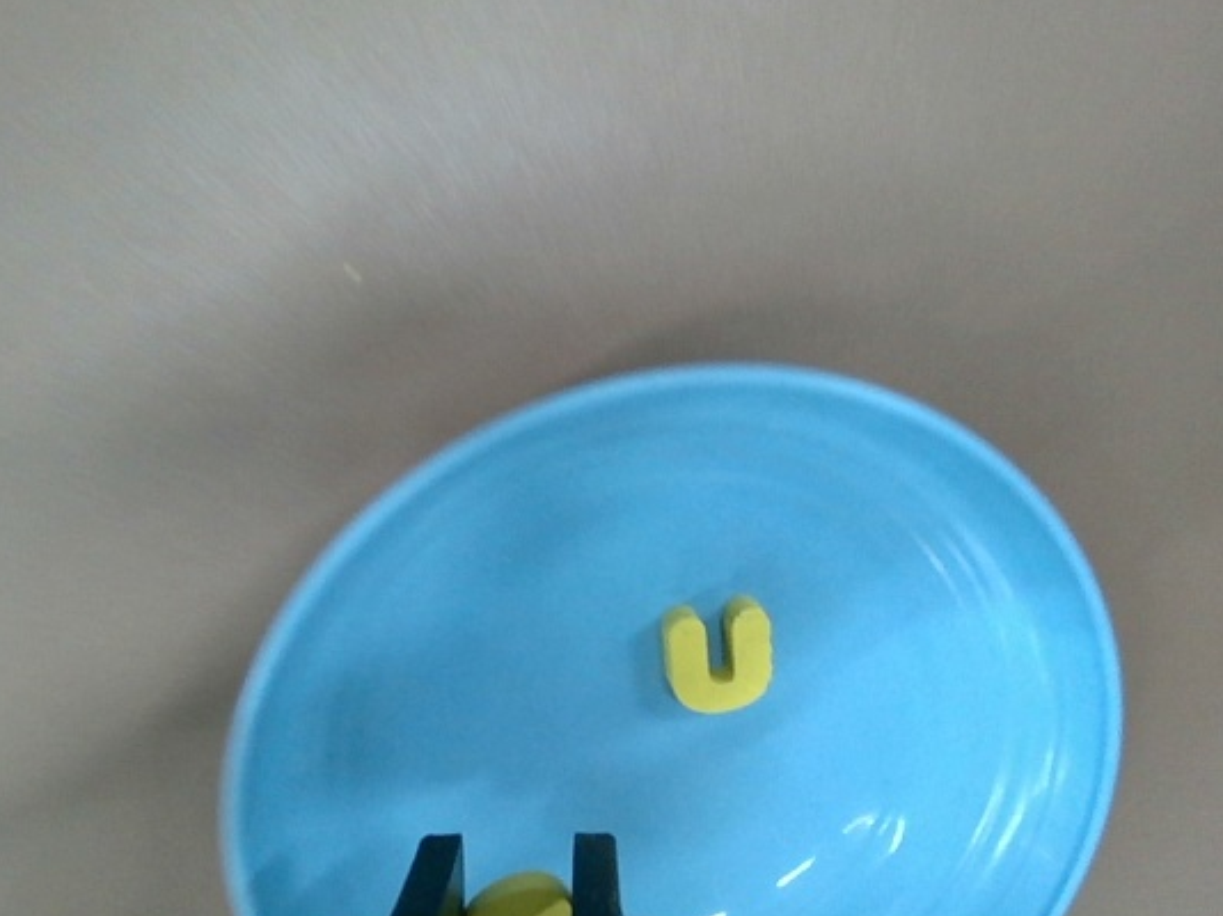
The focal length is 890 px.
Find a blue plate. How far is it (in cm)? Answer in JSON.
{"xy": [887, 820], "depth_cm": 21.7}
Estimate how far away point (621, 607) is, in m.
0.19
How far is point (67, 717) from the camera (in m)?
0.19
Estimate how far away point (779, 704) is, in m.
0.20
